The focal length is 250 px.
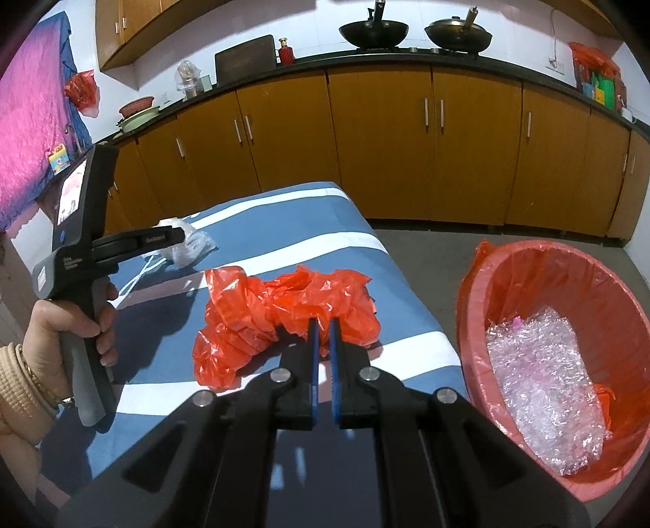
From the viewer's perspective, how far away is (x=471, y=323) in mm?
155

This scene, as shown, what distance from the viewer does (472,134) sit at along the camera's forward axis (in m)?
0.725

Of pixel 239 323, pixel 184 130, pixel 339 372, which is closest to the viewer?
pixel 339 372

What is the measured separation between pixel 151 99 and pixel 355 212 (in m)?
2.000

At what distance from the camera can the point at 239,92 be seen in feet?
2.642

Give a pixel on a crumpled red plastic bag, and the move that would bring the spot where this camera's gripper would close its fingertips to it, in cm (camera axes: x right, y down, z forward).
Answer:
(260, 317), offset (-3.5, -0.9, -0.2)

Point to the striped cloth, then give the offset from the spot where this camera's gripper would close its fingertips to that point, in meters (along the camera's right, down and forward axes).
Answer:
(284, 227), offset (-0.047, -0.081, 0.155)

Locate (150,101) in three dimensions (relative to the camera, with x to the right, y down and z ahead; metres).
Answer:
(-1.299, -1.229, 1.217)

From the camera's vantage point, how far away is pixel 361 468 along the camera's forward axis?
99 millimetres

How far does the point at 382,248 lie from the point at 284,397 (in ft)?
0.658

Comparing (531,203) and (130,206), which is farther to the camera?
(130,206)

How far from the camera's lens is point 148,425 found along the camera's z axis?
0.396 feet

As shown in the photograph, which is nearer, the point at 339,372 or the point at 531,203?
the point at 339,372

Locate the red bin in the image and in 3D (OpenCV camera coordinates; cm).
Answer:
(528, 260), at (22.9, -0.6, 21.0)

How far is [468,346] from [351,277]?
9.7cm

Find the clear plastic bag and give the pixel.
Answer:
(195, 243)

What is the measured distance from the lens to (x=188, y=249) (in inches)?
10.15

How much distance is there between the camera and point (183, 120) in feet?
3.019

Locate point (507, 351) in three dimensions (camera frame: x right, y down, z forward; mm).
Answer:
(164, 77, 169)

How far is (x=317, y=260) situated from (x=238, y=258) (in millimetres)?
88

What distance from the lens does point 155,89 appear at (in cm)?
127.2
